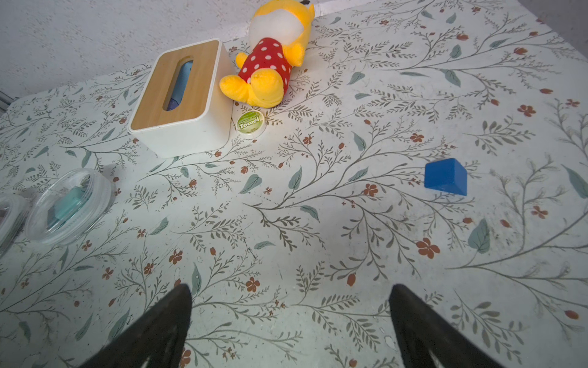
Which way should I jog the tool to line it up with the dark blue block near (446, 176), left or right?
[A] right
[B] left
[A]
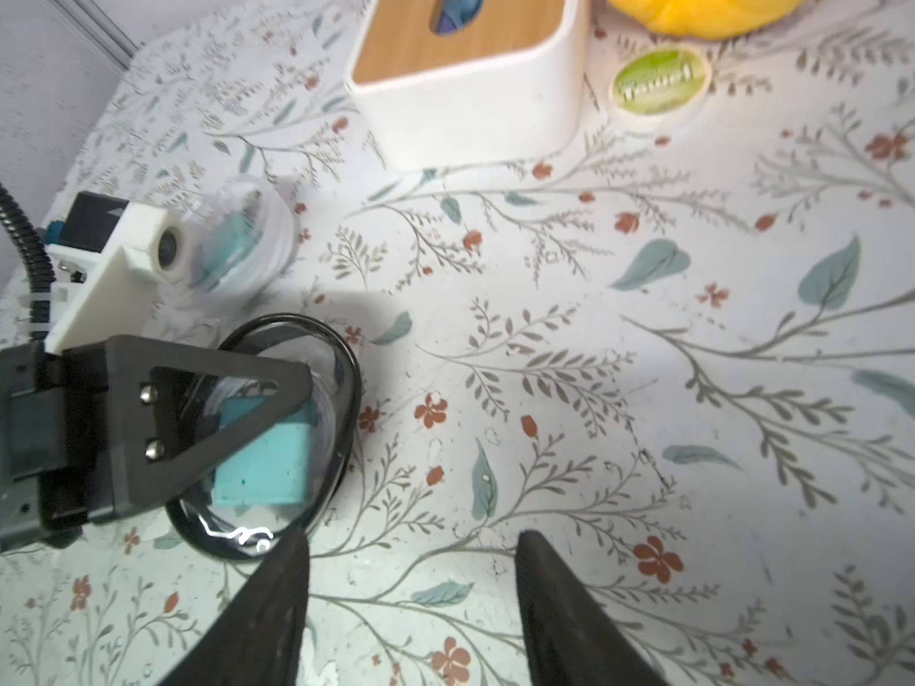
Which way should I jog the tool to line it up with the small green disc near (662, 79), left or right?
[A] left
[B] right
[B]
